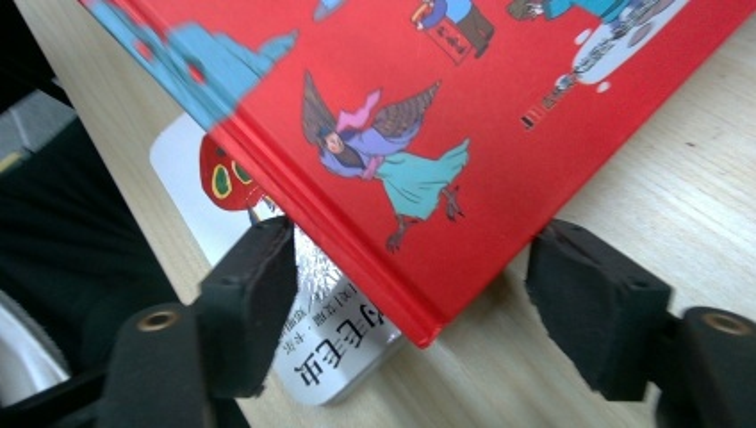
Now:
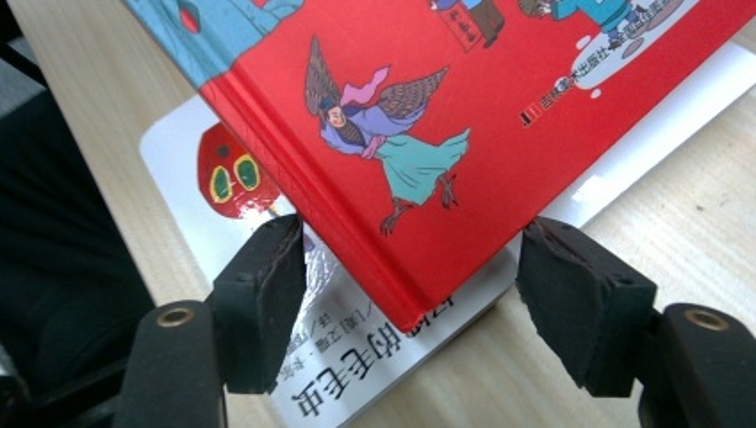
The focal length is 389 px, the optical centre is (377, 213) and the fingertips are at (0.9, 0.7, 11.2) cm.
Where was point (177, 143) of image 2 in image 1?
[182, 147]
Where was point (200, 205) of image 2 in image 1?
[203, 202]
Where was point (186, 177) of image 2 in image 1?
[190, 177]
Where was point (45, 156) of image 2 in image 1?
[81, 173]
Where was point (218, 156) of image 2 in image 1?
[217, 156]
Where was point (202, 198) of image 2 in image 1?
[205, 195]
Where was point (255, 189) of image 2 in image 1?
[251, 182]
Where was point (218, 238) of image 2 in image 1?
[221, 231]
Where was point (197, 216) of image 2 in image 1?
[201, 212]
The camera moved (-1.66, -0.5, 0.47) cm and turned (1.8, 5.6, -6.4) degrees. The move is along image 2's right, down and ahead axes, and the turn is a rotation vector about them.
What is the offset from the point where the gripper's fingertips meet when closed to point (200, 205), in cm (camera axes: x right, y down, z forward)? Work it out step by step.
Match in image 1: (203, 202)
Lens distortion: small
Without the rotation = (203, 202) rotated by (-1.8, -5.6, 6.4) degrees = (157, 191)
Parallax in x = 157 - 200 = -43 px
Pixels from centre = 157 - 377 = -220 px
Depth = (focal length * move right - pixels from centre * move ahead) / parallax = (389 * (-1.66) - (-220) * 0.47) / (-43) = (-645.74 - (-103.4)) / (-43) = -542.34 / (-43) = 12.6 cm
Right of the camera = (x - centre x) * depth / focal length = (200 - 377) * 12.6 / 389 = -5.7 cm
Down from the camera = (y - centre y) * depth / focal length = (205 - 213) * 12.6 / 389 = -0.3 cm
From the fingertips = (right, down, depth) - fingertips = (-5.7, -0.3, 12.6) - (0.9, 0.7, 11.2) = (-6.6, -1.0, 1.4) cm
If I closed now, would that point be between the fingertips? no
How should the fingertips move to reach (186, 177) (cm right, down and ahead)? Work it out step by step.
Match in image 1: (190, 177)
Lens distortion: small
Without the rotation = (190, 177) rotated by (-1.8, -5.6, 6.4) degrees = (146, 164)
Parallax in x = 146 - 186 = -40 px
Pixels from centre = 146 - 377 = -231 px
Depth = (focal length * move right - pixels from centre * move ahead) / parallax = (389 * (-1.66) - (-231) * 0.47) / (-40) = (-645.74 - (-108.57)) / (-40) = -537.17 / (-40) = 13.4 cm
Right of the camera = (x - centre x) * depth / focal length = (186 - 377) * 13.4 / 389 = -6.6 cm
Down from the camera = (y - centre y) * depth / focal length = (177 - 213) * 13.4 / 389 = -1.2 cm
From the fingertips = (right, down, depth) - fingertips = (-6.6, -1.2, 13.4) - (0.9, 0.7, 11.2) = (-7.5, -1.9, 2.2) cm
If I closed now, would that point be between the fingertips? no
